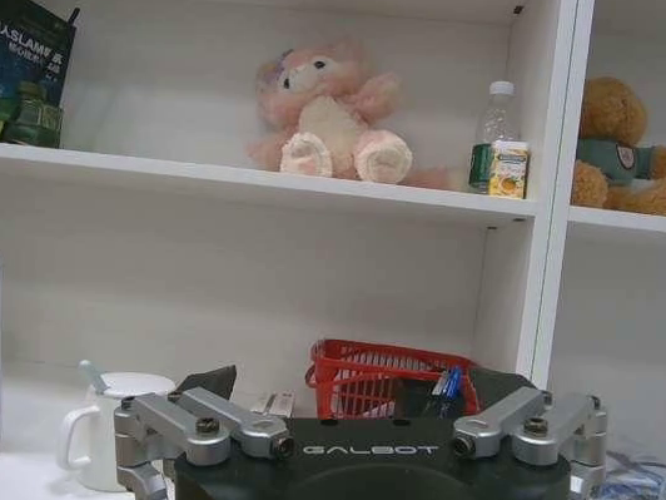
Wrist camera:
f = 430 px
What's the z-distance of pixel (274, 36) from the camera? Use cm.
The estimated depth of pixel (274, 36) from the camera is 77.6 cm.
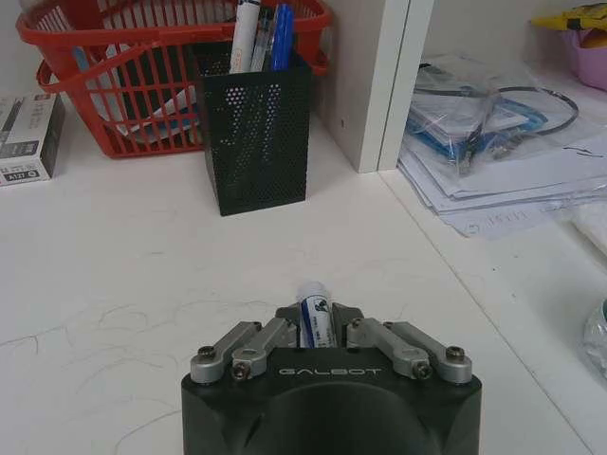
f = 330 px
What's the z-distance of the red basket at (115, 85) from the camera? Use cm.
The estimated depth of the red basket at (115, 85) from the camera is 26.1 cm.
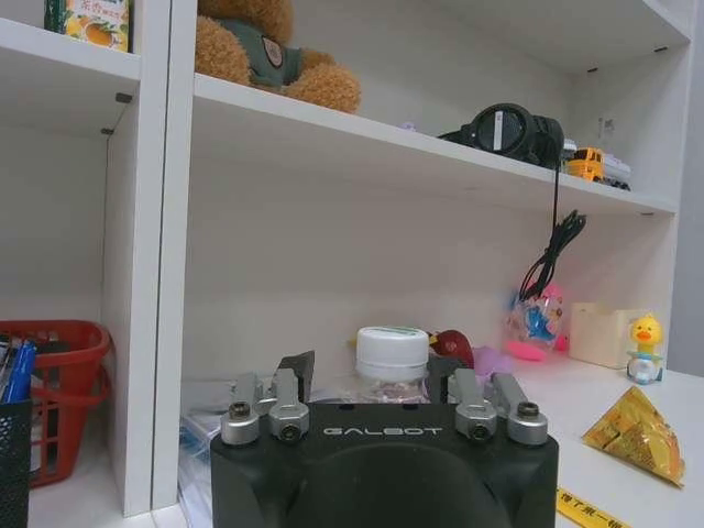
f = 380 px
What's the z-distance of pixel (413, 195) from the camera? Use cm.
The estimated depth of pixel (413, 195) from the camera is 76.8 cm.
